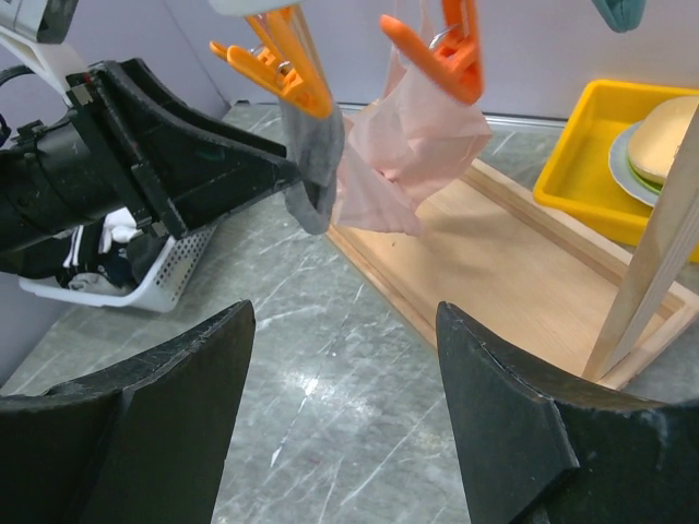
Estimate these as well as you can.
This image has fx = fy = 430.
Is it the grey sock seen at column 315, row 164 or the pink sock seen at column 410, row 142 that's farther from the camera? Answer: The pink sock
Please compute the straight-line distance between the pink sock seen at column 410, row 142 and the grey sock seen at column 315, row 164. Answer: 0.238 m
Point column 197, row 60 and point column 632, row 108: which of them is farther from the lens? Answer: Point column 197, row 60
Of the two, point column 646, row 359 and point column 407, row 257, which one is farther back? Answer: Point column 407, row 257
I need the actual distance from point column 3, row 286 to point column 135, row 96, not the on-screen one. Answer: 0.663 m
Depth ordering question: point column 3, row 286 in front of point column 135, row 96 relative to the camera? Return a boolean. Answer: False
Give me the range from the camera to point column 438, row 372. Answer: 0.515 m
